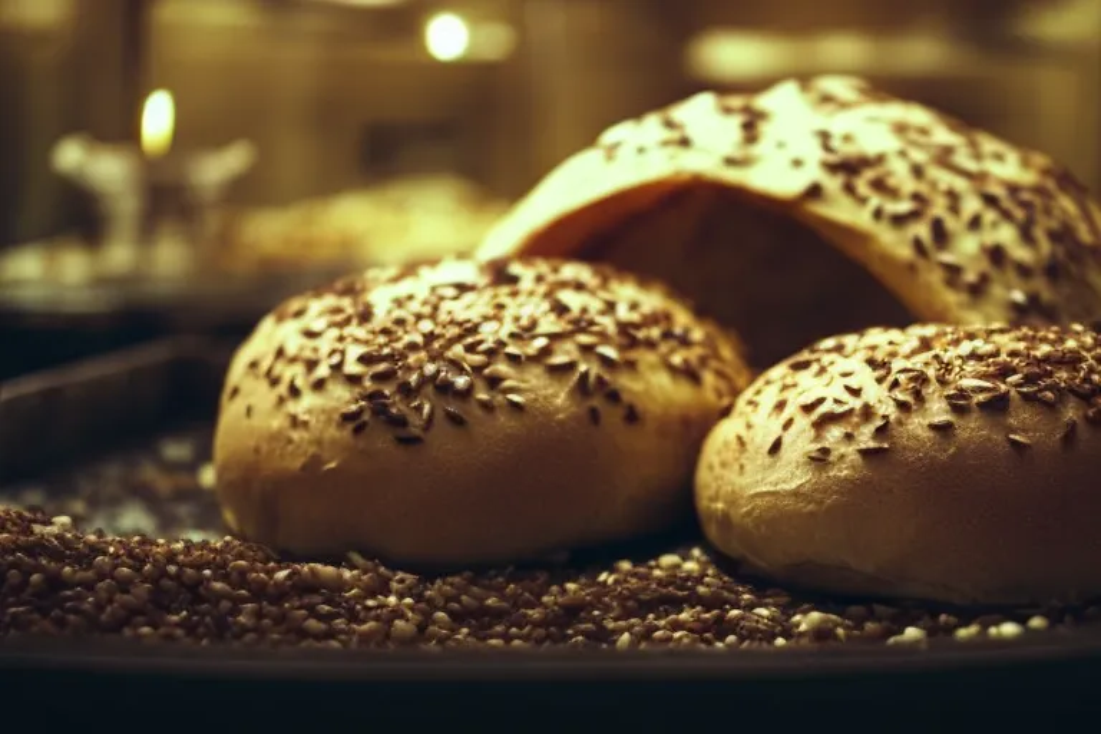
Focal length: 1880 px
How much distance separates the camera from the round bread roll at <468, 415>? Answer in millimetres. 354 mm
